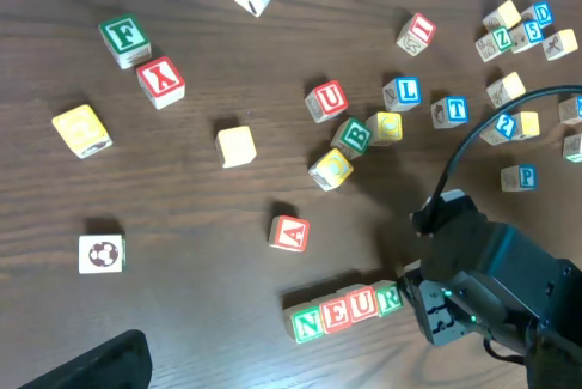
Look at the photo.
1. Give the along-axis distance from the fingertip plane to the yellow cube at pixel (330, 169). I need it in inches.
12.0 in or so.
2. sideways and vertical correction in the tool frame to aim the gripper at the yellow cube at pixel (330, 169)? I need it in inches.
To center the yellow cube at pixel (330, 169) on the tool axis, the gripper moves 0.2 in to the left and 2.3 in down.
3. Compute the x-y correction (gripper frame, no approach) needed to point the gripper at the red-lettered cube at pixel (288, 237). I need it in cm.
To line the gripper up with the red-lettered cube at pixel (288, 237) in its own frame, it should move 4.4 cm to the left and 11.1 cm down.
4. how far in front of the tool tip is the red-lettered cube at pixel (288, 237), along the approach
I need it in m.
Approx. 0.255 m.
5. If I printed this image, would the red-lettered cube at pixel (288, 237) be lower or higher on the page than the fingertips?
The red-lettered cube at pixel (288, 237) is higher in the image.
